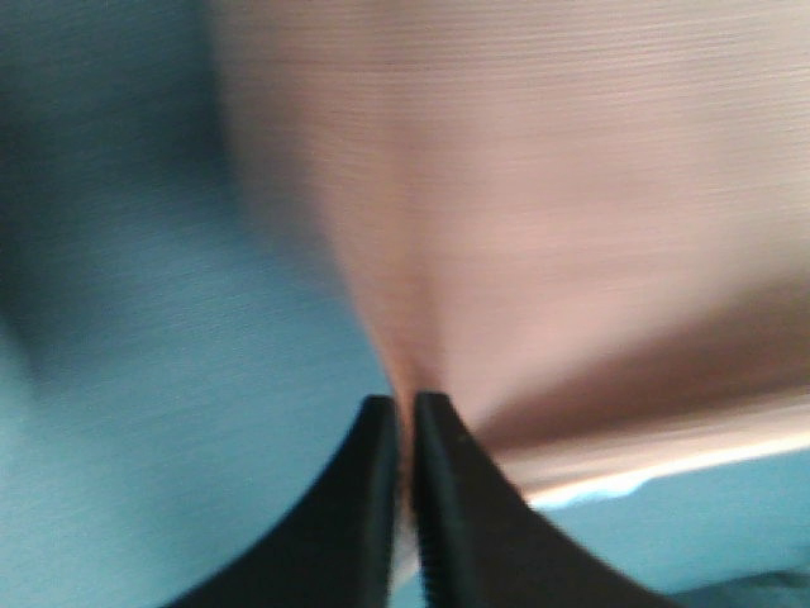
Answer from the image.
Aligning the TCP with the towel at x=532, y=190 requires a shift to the right.
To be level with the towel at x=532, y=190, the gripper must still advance 4.8 cm.
